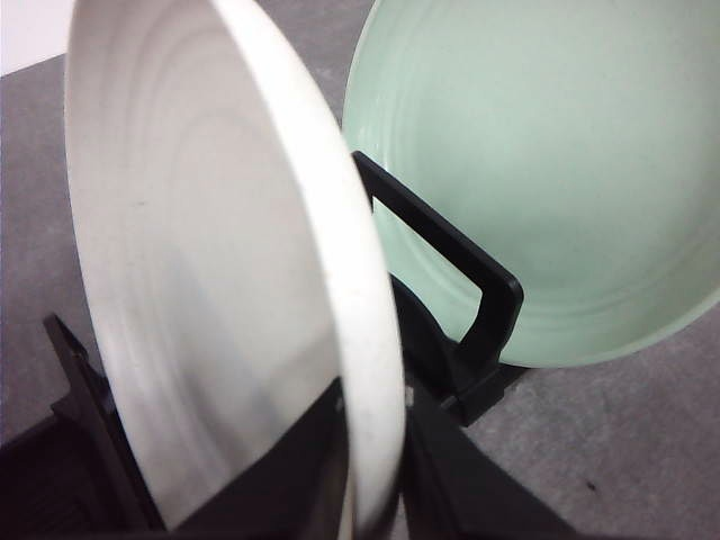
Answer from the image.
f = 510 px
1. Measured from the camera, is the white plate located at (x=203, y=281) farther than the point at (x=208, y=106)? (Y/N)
Y.
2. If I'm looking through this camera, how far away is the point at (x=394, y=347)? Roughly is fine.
The depth is 9 centimetres.
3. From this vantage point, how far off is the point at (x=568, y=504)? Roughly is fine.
Approximately 22 centimetres.
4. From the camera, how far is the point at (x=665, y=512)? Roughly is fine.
The point at (x=665, y=512) sits about 21 centimetres away.
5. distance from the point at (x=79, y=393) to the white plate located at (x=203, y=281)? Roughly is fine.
Estimated: 6 centimetres.
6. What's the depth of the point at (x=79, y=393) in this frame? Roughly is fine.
It's 18 centimetres away.
